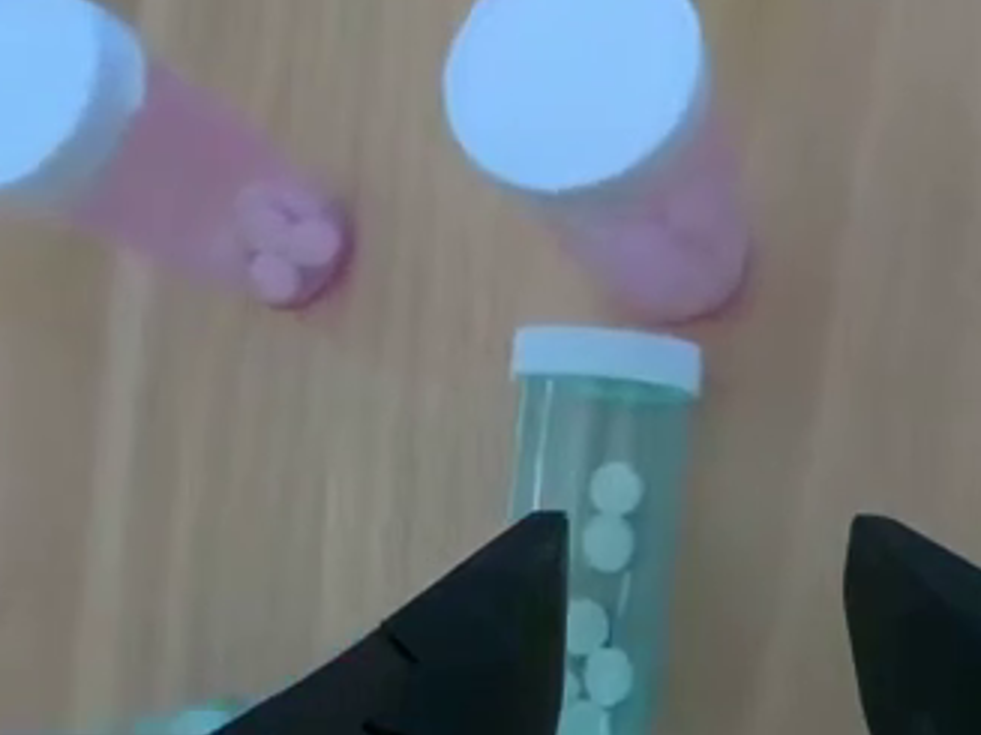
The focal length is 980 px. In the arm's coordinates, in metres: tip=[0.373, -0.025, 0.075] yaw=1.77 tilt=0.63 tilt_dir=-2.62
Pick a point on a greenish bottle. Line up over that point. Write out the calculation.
Greenish bottle: pixel (607, 595)
Spot straight below the gripper: (745, 582)
Gap right in the picture ≈ -0.017 m
Gap up in the picture ≈ -0.003 m
Picture right, in the arm's axes = (cos(yaw), sin(yaw)) = (cos(1.77), sin(1.77)) = (-0.198, 0.980)
Picture up, in the arm's axes = (-sin(yaw), cos(yaw)) = (-0.980, -0.198)
Move = gap right · picture right + gap up · picture up = -0.017 · (-0.198, 0.980) + (-0.003) · (-0.980, -0.198) = (0.006, -0.016) m
Goal = tip + move = (0.373, -0.025) + (0.006, -0.016) = (0.379, -0.041) m
Length of the move = √(0.006² + (-0.016)²) = 0.017 m
Lined up before the move (within 0.02 m)? 0.017 < 0.02, so yes
